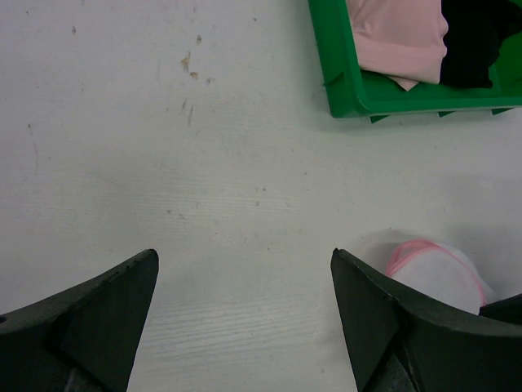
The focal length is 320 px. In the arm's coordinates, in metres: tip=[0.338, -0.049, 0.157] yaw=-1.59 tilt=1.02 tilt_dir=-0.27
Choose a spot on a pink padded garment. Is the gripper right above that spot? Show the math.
Pink padded garment: at (395, 36)
Spot straight below the gripper: (191, 246)
Error right in the image ≈ 0.225 m
Error up in the image ≈ 0.243 m
Image right, in the arm's axes = (cos(yaw), sin(yaw)) = (cos(-1.59), sin(-1.59)) = (-0.019, -1.000)
Image up, in the arm's axes = (-sin(yaw), cos(yaw)) = (1.000, -0.019)
Move = error right × image right + error up × image up = 0.225 × (-0.019, -1.000) + 0.243 × (1.000, -0.019) = (0.239, -0.230) m
New position = tip + move = (0.338, -0.049) + (0.239, -0.230) = (0.577, -0.279) m
Distance to move = √(0.239² + (-0.230)²) = 0.332 m
Lined up (within 0.02 m)? 0.332 ≥ 0.02, so no
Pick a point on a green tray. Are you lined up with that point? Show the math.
Green tray: at (338, 72)
Spot straight below the gripper: (191, 246)
Error right in the image ≈ 0.139 m
Error up in the image ≈ 0.176 m
Image right, in the arm's axes = (cos(yaw), sin(yaw)) = (cos(-1.59), sin(-1.59)) = (-0.019, -1.000)
Image up, in the arm's axes = (-sin(yaw), cos(yaw)) = (1.000, -0.019)
Move = error right × image right + error up × image up = 0.139 × (-0.019, -1.000) + 0.176 × (1.000, -0.019) = (0.173, -0.142) m
New position = tip + move = (0.338, -0.049) + (0.173, -0.142) = (0.511, -0.191) m
Distance to move = √(0.173² + (-0.142)²) = 0.224 m
Lined up (within 0.02 m)? 0.224 ≥ 0.02, so no
